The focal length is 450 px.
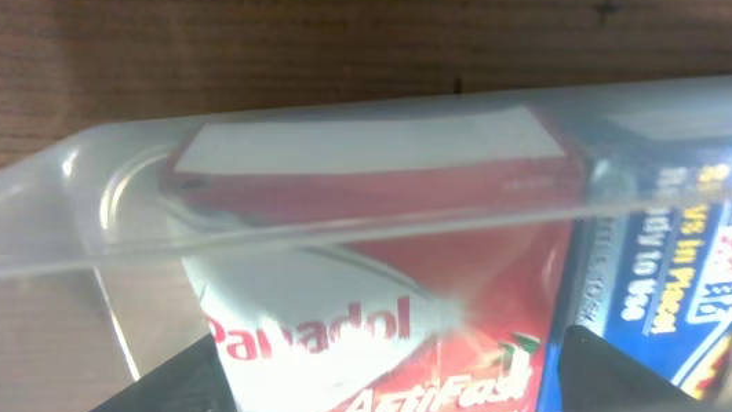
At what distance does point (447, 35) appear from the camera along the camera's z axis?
94 mm

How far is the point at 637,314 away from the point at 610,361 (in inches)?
1.22

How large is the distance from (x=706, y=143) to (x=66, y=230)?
0.464ft

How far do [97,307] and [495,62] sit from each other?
116 mm

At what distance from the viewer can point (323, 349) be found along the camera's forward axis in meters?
0.081

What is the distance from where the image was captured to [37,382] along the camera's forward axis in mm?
128

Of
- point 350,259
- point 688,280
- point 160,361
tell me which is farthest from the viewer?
point 160,361

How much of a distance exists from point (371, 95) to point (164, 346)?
0.089 m

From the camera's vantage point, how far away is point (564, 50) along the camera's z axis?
0.318 ft

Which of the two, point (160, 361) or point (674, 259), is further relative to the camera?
point (160, 361)

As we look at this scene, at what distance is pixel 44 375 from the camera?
0.128 meters

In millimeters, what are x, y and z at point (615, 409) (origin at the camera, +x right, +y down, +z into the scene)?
(42, 34, 73)

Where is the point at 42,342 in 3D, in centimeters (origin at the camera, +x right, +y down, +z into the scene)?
(-8.5, 3.6, 12.3)

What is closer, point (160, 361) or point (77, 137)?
point (77, 137)

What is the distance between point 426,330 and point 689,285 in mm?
64

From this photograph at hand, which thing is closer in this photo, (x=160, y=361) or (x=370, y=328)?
(x=370, y=328)

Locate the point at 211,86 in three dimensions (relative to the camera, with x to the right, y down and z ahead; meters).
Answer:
(-0.033, -0.025, 0.096)

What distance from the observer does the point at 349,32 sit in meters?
0.093

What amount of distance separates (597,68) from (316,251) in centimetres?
7.7

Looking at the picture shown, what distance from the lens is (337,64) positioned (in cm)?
9.5

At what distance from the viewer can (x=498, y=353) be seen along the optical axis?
3.44 inches

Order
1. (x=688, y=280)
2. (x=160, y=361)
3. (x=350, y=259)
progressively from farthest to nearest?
(x=160, y=361) → (x=688, y=280) → (x=350, y=259)

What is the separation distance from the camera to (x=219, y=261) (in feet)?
0.239
